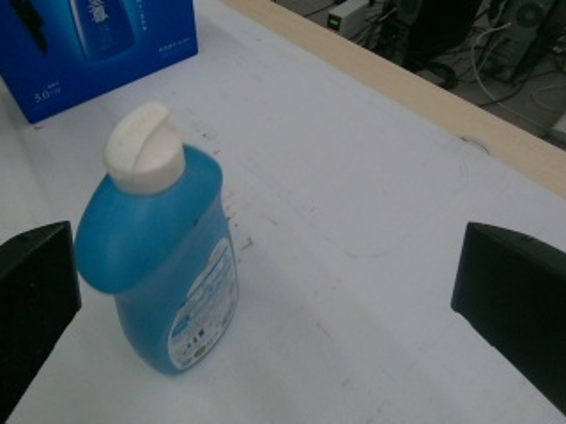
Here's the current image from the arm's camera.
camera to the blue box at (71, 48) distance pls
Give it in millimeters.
440 mm
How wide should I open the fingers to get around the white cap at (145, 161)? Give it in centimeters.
3.5 cm
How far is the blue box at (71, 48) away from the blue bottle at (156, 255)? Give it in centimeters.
36.9 cm
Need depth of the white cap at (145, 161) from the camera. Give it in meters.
0.165 m
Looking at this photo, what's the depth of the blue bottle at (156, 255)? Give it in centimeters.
17.3 cm
